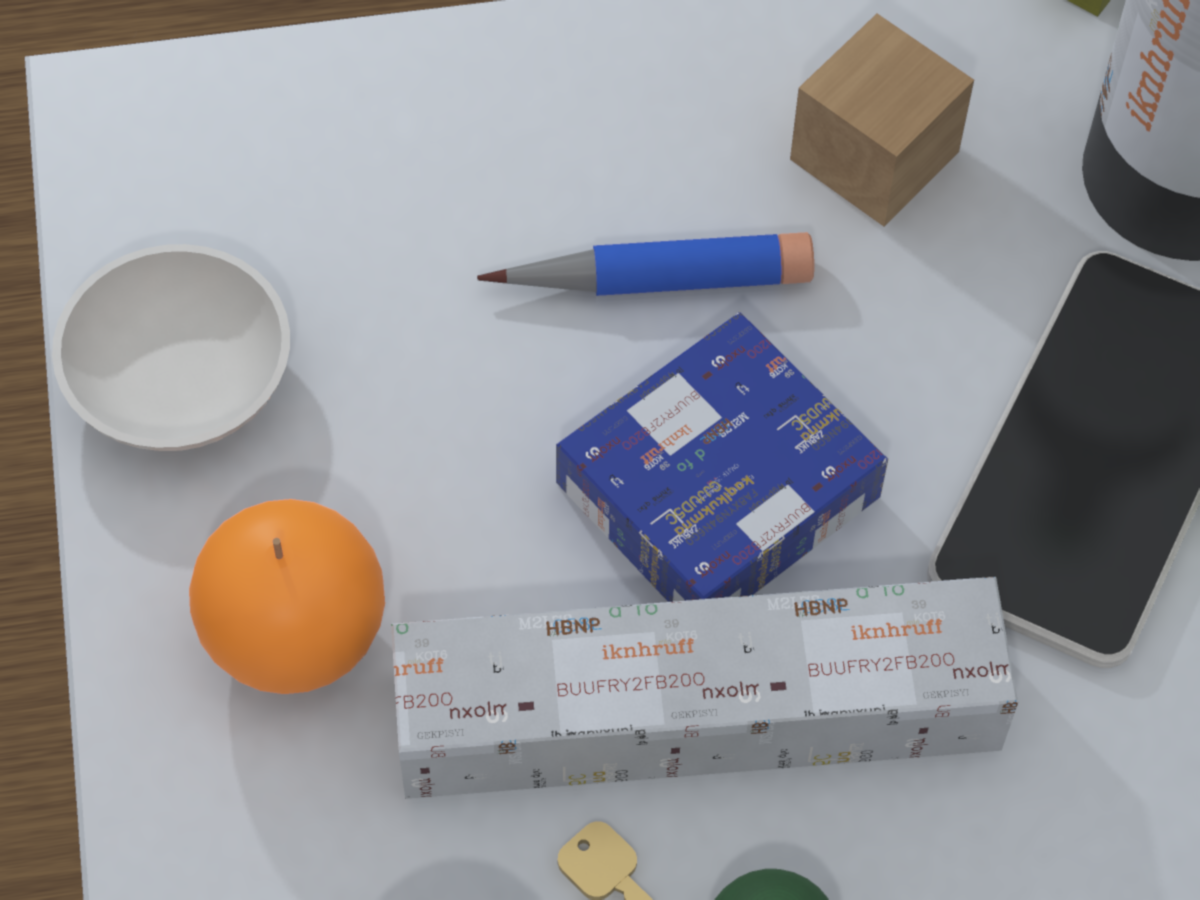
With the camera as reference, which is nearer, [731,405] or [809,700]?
[809,700]

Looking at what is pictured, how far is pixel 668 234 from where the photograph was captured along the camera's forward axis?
1.015 meters

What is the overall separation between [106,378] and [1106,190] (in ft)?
1.191

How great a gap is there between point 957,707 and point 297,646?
0.209 m

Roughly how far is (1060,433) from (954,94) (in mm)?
127

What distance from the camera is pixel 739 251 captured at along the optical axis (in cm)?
99.0

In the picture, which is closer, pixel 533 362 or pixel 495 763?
pixel 495 763

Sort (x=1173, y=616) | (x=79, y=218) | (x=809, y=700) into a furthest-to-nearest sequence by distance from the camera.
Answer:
1. (x=79, y=218)
2. (x=1173, y=616)
3. (x=809, y=700)

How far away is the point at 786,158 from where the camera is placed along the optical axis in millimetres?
1031

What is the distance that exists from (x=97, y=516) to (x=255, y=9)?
3.740 ft

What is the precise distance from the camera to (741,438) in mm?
941

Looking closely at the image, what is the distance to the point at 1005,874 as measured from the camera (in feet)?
2.944

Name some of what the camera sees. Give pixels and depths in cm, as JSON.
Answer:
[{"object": "block", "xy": [880, 119], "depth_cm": 98.6}, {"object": "key", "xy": [600, 864], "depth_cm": 89.3}]

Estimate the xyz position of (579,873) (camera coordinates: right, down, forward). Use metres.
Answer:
(-0.007, 0.135, 0.892)

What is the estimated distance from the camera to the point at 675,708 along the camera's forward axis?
2.888 ft

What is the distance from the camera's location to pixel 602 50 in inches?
41.52

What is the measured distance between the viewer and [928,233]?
1.016 m

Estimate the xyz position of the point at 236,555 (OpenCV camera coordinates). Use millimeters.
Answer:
(-115, 34, 887)
